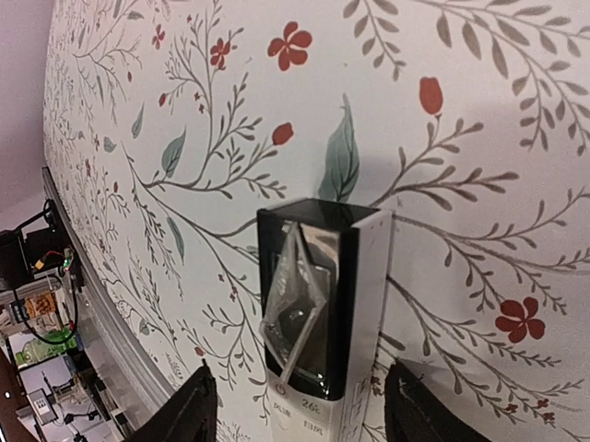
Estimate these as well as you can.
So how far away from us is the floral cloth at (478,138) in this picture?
6.4 centimetres
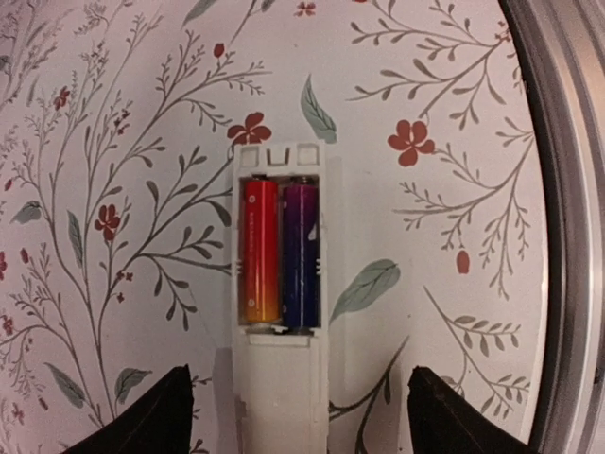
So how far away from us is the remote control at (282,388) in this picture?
8.6 centimetres
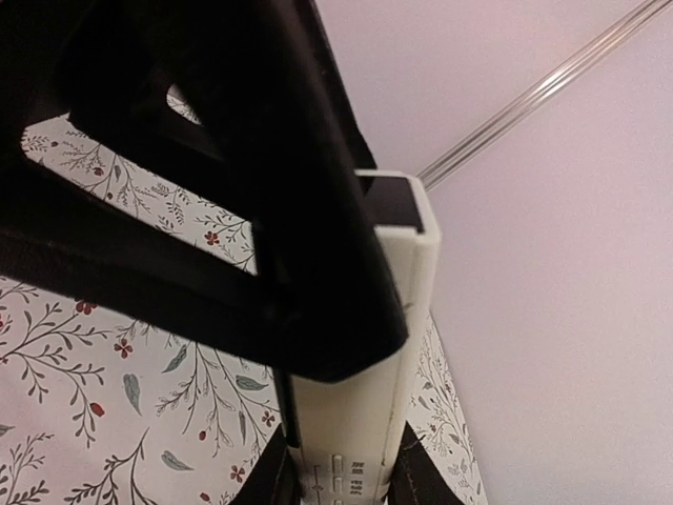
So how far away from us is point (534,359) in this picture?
50.6 centimetres
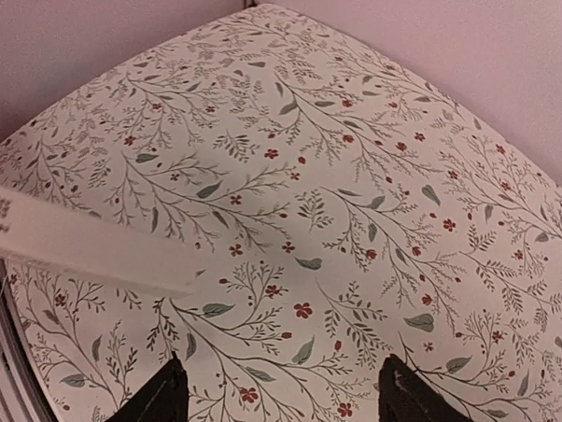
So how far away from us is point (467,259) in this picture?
32.0 centimetres
